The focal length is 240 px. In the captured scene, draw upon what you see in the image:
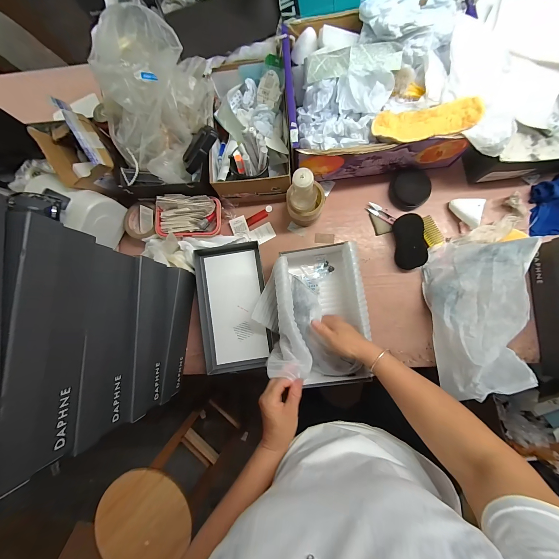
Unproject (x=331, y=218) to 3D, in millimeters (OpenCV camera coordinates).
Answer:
(136, -160, 639)

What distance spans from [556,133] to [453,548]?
0.886m

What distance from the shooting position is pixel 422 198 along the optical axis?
0.598m

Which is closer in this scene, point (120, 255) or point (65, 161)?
point (120, 255)

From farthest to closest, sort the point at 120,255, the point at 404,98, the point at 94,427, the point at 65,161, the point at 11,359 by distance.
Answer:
the point at 65,161 → the point at 404,98 → the point at 120,255 → the point at 94,427 → the point at 11,359

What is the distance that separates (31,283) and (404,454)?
56.0 cm

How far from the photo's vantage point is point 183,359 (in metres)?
0.615

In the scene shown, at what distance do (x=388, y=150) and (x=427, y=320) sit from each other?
39.5cm

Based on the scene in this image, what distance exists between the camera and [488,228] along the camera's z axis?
0.574 meters

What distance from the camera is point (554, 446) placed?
0.751m

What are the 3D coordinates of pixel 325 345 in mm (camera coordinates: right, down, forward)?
(96, 138, 514)

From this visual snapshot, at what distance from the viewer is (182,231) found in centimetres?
60.8

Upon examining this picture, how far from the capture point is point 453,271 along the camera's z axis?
21.75 inches

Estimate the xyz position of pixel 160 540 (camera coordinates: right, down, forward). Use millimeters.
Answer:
(-323, 708, 663)

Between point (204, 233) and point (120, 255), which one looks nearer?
point (120, 255)

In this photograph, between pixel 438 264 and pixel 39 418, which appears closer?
pixel 39 418

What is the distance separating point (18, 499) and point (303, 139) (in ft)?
6.728

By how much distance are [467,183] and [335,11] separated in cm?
49.5

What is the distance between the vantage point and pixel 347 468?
301 millimetres

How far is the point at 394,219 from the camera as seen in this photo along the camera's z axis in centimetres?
60.9

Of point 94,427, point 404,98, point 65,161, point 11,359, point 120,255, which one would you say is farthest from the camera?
point 65,161

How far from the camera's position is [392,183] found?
617 mm

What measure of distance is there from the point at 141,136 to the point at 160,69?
131 millimetres
